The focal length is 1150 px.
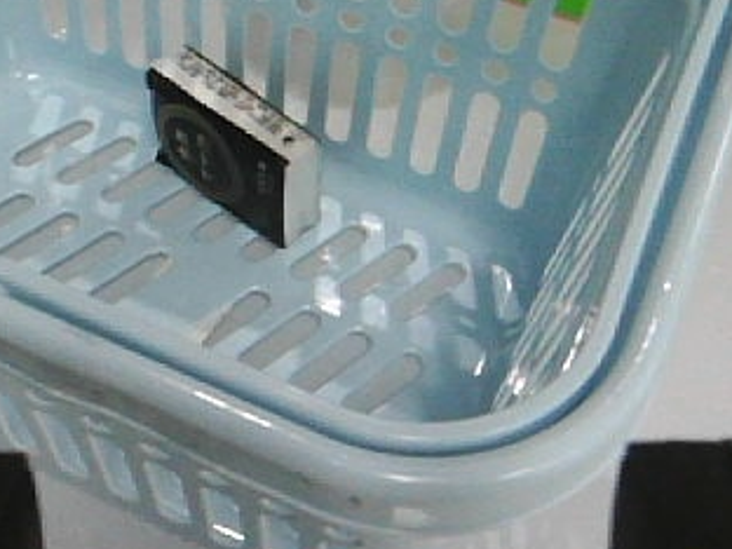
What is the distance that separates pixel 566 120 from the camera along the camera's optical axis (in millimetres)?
411

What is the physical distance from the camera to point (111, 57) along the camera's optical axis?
19.32 inches

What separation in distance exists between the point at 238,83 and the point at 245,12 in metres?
0.028

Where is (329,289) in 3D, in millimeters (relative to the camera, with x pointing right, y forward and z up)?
(-15, 460, -6)

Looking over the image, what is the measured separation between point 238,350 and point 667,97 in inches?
7.89

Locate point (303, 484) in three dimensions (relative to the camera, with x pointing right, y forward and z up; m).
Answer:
(-0.012, 0.232, -0.042)

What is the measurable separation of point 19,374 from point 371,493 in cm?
8.2

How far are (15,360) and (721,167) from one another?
168mm

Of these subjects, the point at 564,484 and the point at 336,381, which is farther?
the point at 336,381

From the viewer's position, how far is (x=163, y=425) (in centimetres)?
23.8

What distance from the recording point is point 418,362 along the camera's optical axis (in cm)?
44.6

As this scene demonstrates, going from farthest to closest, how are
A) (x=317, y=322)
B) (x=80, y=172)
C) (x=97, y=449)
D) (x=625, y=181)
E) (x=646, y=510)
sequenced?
(x=80, y=172), (x=317, y=322), (x=97, y=449), (x=625, y=181), (x=646, y=510)

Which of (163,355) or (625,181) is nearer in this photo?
(163,355)

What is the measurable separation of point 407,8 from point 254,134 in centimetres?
7.2

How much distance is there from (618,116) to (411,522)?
0.193 m

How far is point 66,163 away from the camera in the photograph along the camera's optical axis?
1.591ft

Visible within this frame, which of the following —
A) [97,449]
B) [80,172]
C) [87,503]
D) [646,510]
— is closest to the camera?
[646,510]

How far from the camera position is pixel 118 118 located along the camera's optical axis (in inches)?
19.69

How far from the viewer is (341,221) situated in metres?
0.479

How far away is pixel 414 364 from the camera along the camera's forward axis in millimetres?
445

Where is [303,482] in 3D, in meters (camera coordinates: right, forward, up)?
(-0.012, 0.232, -0.041)

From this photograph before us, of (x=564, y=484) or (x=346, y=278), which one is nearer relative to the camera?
(x=564, y=484)

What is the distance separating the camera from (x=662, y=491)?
0.106 meters
